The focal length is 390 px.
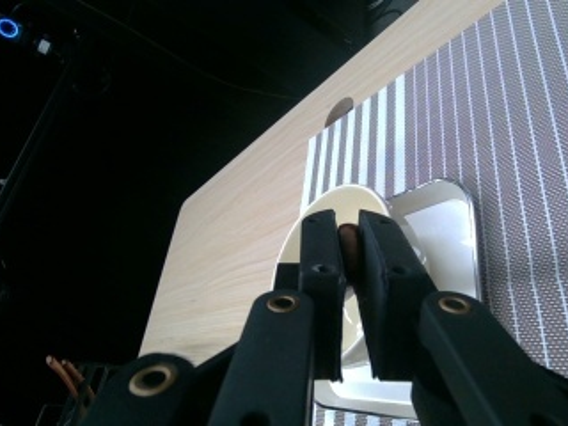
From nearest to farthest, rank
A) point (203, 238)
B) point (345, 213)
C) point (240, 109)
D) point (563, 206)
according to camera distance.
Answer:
point (563, 206)
point (345, 213)
point (203, 238)
point (240, 109)

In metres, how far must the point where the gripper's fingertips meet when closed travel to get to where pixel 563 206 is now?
0.17

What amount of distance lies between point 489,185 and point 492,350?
22.1 centimetres

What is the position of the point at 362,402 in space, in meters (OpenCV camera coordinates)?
(0.055, 0.132, 0.266)

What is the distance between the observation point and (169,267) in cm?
80.8

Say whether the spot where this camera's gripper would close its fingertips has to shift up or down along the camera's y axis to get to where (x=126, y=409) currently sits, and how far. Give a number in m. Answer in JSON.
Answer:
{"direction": "down", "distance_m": 0.019}

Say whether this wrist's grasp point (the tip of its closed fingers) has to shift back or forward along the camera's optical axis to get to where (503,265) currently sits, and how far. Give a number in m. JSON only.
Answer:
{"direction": "forward", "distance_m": 0.107}

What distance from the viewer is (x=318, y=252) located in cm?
8.6

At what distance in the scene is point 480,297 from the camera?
0.21m

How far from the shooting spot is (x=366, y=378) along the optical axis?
272 mm

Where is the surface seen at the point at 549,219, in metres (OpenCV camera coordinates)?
(0.149, 0.003, 0.207)

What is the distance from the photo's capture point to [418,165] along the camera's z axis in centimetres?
30.9

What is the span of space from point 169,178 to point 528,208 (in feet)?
4.50

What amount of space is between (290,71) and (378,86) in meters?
1.31

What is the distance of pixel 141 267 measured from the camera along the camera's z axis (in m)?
1.34

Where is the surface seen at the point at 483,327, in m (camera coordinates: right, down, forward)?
(0.033, 0.019, 0.061)

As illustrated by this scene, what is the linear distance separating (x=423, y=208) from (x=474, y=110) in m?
0.08

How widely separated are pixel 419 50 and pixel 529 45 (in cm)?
12.1

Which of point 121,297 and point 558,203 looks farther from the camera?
point 121,297

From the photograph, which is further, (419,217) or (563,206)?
(419,217)

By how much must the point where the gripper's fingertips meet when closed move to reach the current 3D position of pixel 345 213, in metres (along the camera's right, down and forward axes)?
(0.029, -0.006, 0.168)

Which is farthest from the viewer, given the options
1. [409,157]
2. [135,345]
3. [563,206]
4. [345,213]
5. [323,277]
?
[135,345]

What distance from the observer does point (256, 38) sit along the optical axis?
1525mm

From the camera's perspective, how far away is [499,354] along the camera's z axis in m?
0.05

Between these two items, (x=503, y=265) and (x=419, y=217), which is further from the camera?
(x=419, y=217)

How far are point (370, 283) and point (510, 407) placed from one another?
4.4 cm

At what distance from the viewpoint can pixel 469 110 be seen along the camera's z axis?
0.28m
